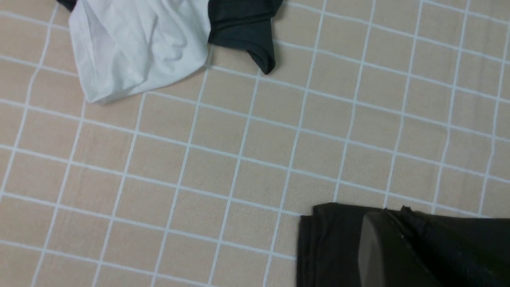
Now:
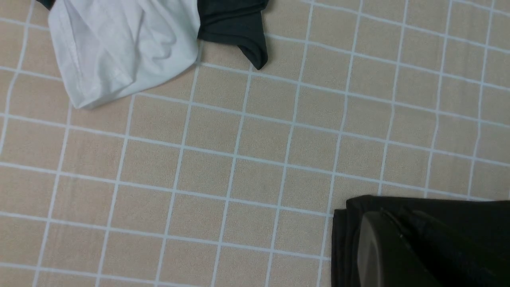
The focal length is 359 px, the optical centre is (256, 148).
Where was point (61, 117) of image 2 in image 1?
[76, 111]
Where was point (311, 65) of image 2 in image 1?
[319, 73]
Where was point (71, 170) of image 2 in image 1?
[82, 160]
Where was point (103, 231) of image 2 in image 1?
[108, 220]
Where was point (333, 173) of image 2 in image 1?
[337, 181]
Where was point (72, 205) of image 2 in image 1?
[80, 194]
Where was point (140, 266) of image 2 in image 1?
[139, 258]
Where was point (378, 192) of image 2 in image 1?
[384, 203]
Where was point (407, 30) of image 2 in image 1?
[419, 42]
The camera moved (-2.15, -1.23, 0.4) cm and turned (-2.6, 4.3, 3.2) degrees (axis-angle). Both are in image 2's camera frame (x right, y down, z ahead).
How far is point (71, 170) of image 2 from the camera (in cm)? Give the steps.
Same point in image 1: (82, 160)
Lens distortion: small
With the camera's turn undone = (82, 160) rotated by (2.6, -4.3, -3.2) degrees = (48, 155)
Shift in x = 48 - 71 = -23 px
Pixels from centre = 48 - 256 = -208 px
Depth = (focal length × move right - pixels from centre × move ahead) / shift = (359 × (-2.15) - (-208) × 0.4) / (-23) = (-771.85 - (-83.2)) / (-23) = -688.65 / (-23) = 29.9 cm
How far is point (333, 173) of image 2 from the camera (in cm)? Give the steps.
Same point in image 1: (337, 181)
Lens distortion: small
With the camera's turn undone = (337, 181) rotated by (2.6, -4.3, -3.2) degrees = (310, 161)
Shift in x = 310 - 333 = -23 px
Pixels from centre = 310 - 256 = 54 px
Depth = (focal length × move right - pixels from centre × move ahead) / shift = (359 × (-2.15) - 54 × 0.4) / (-23) = (-771.85 - 21.6) / (-23) = -793.45 / (-23) = 34.5 cm
